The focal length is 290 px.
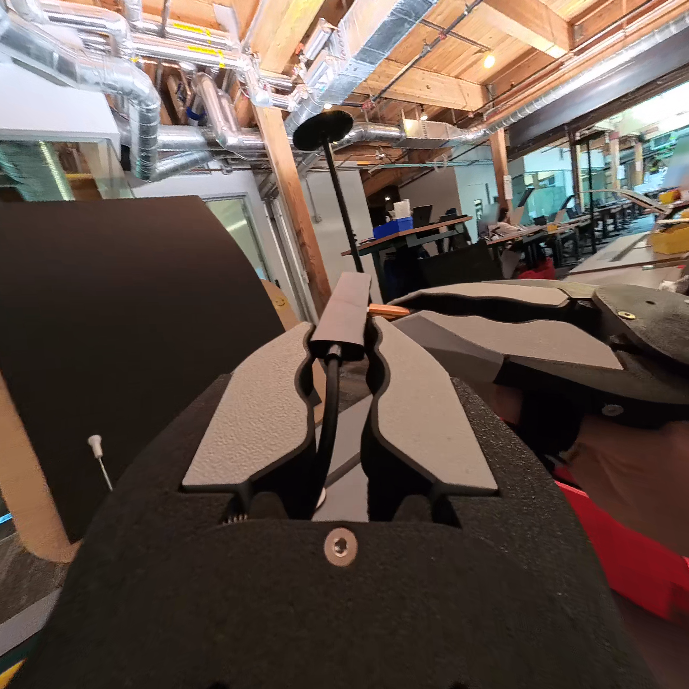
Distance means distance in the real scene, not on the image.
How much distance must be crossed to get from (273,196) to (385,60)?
7.379ft

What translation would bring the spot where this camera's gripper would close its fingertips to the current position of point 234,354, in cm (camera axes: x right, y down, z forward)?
(-14.7, 2.2, 24.4)

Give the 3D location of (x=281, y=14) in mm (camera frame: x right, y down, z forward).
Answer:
(-460, -2429, 2126)

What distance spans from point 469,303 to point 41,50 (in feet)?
9.803

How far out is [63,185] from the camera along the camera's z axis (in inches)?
130.46

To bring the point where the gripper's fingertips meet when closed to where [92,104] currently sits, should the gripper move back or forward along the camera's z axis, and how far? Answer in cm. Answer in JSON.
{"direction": "forward", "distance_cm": 186.4}

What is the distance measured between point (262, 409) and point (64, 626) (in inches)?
1.91

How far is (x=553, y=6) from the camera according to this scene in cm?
367.5

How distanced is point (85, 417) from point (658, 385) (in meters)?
0.428

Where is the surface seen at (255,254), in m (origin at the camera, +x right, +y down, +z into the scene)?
(-1.312, -1.317, 4.252)

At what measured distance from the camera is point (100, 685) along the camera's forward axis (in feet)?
0.118

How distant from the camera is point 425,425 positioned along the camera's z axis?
7.7 centimetres

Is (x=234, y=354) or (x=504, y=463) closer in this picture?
(x=504, y=463)

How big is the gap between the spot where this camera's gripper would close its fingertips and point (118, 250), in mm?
412

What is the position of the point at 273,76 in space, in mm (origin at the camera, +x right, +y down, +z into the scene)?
(-641, -2414, 2601)

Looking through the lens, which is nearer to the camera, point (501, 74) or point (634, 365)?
point (634, 365)

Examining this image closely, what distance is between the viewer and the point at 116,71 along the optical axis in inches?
75.74

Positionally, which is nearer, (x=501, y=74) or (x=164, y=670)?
(x=164, y=670)

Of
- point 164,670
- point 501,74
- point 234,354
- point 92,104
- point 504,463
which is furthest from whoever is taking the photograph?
point 501,74

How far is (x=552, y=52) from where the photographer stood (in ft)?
13.067

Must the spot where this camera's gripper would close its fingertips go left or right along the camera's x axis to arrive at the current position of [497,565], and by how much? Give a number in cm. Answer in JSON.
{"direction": "right", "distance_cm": 2.6}

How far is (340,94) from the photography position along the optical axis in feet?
8.952

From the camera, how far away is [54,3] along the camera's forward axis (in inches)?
64.01

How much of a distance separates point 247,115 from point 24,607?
13.365 feet

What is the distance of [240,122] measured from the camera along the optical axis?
10.455ft

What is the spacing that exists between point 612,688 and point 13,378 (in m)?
0.436

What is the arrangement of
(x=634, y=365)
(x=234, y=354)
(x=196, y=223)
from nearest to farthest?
1. (x=634, y=365)
2. (x=234, y=354)
3. (x=196, y=223)
